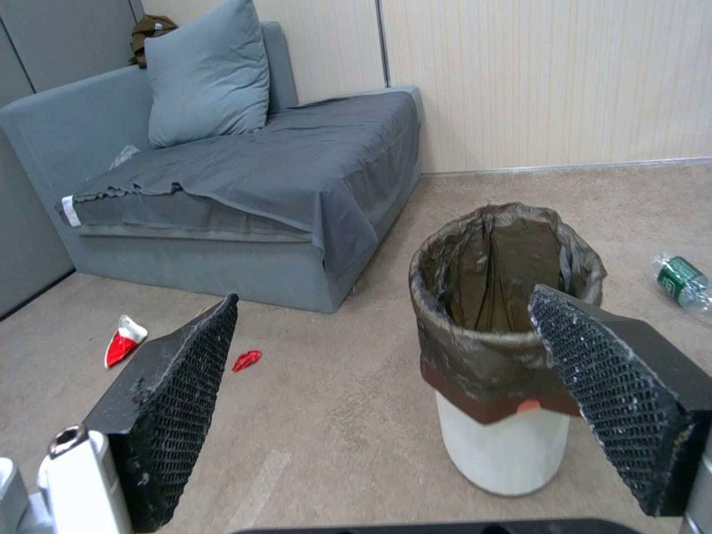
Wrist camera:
What is the depth value of the spot at [93, 141]? Reply in plain English.

I'd say 1.40 m.

Between the spot at [67, 221] and the spot at [345, 357], what's closest to the camera? Reply in plain English.

Should be the spot at [345, 357].

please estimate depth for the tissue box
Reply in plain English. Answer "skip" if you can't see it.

skip

Can you see the red-and-white wrapper? True or false?

True

Point to a small red scrap. Answer "skip" if you can't see it.

[248, 360]

Give me the difference in range between the spot at [280, 127] and the trash bin near [505, 348], the first being farther. Reply in plain English. Answer "skip" if you can't see it.

About 0.84 m.

